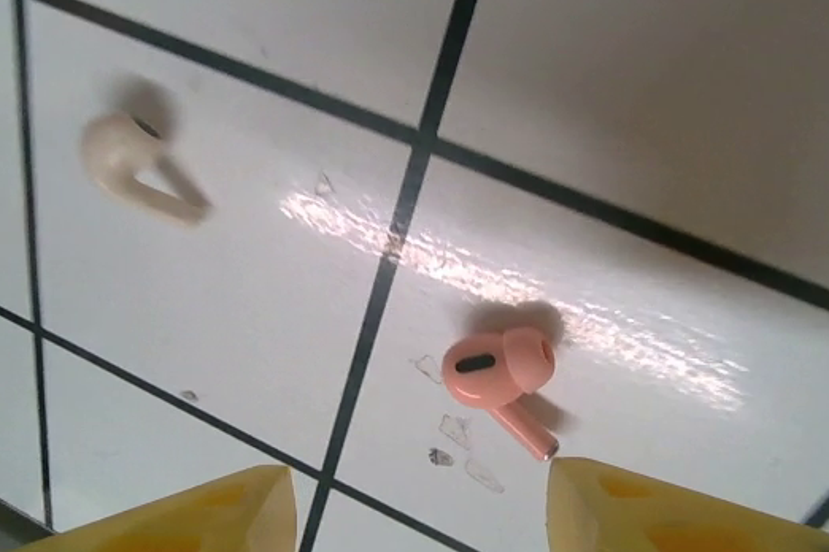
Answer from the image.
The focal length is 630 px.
If the camera turned toward the pale earbud @ column 135, row 162 and badly overshot, from which edge of the view would the pale earbud @ column 135, row 162 leave, left or right?
right

With y measured downward from the top of the image, whose center has the lower y number, the pink earbud @ column 497, row 371 or the pale earbud @ column 135, row 162?
the pale earbud

Swiping on a touchscreen showing this image from the pink earbud @ column 497, row 371 straight over to the pale earbud @ column 135, row 162, would the swipe go left or right?
left

With y growing downward, would a filter keeping objects whose y is greater than the y of the pink earbud @ column 497, row 371 keep the pale earbud @ column 135, row 162?
no

